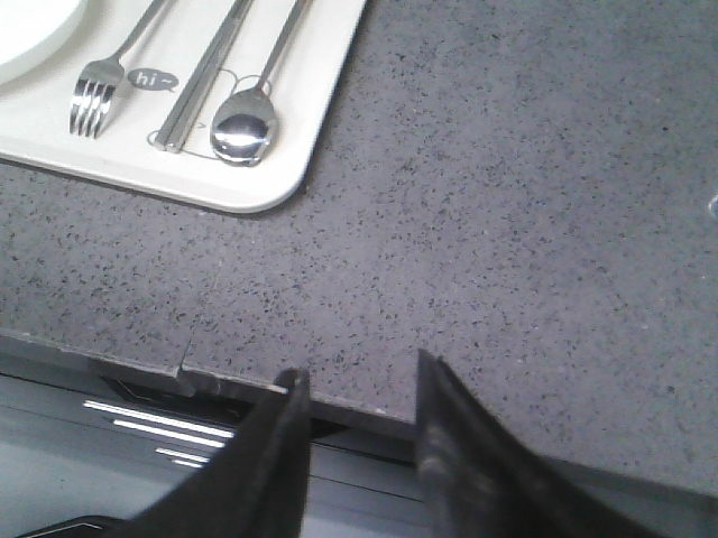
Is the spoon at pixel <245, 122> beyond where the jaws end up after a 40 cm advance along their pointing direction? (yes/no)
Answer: No.
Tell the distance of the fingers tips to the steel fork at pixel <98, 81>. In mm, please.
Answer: Approximately 295 mm.
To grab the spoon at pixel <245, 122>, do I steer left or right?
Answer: Left, as far as I can tell.
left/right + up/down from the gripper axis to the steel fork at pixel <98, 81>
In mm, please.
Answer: Move the gripper 156 mm left and 52 mm up.
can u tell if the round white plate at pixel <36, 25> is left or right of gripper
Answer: That's left.
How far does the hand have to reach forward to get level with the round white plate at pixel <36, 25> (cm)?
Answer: Roughly 29.1 cm.
